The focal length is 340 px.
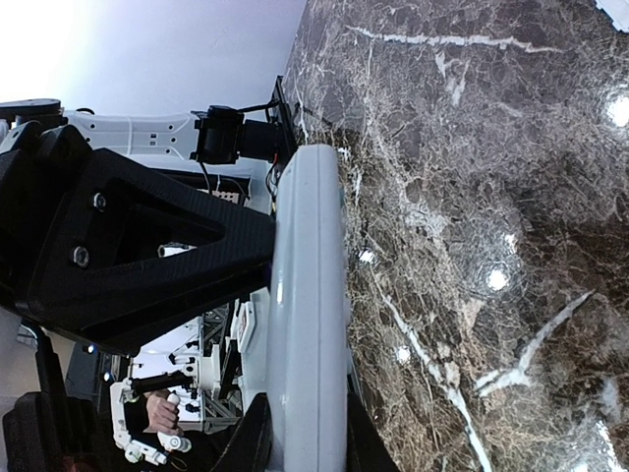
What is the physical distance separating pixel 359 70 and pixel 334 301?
0.27 meters

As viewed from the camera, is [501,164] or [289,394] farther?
[501,164]

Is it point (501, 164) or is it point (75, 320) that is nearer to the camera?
point (75, 320)

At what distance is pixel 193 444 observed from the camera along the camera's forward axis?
0.80m

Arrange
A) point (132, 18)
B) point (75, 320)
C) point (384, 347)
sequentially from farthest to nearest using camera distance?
point (132, 18) → point (384, 347) → point (75, 320)

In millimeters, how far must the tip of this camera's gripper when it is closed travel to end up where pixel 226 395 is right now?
994

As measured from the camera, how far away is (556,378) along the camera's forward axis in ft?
0.31

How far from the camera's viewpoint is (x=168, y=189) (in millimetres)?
110

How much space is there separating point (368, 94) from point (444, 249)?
16.1cm

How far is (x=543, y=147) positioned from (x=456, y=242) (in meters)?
0.07

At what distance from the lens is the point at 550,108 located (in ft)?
0.35

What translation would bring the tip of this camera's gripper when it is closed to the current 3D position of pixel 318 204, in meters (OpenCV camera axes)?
(0.004, -0.061, 0.001)

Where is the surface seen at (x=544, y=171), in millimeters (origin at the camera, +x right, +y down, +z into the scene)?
(97, -26, 111)

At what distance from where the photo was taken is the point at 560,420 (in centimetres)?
8.8

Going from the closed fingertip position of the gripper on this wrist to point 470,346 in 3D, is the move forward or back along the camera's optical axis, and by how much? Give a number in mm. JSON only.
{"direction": "forward", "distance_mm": 49}

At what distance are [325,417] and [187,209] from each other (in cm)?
7.7

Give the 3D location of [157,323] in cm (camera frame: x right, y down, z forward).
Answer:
(-5.3, 3.1, 11.1)

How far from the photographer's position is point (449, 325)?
0.16 m

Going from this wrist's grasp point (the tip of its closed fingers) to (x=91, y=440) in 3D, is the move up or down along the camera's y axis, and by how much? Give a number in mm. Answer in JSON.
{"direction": "down", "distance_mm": 22}

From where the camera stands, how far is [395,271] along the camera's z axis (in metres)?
0.21

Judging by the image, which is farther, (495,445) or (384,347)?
(384,347)

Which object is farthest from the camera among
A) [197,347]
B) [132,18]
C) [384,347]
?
[197,347]

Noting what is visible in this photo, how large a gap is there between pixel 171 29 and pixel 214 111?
0.26 m

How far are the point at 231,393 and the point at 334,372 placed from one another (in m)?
1.01

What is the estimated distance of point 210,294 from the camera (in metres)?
0.11

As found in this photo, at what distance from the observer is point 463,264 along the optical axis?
155 millimetres

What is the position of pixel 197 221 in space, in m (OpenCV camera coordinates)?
(-0.037, -0.005, 0.110)
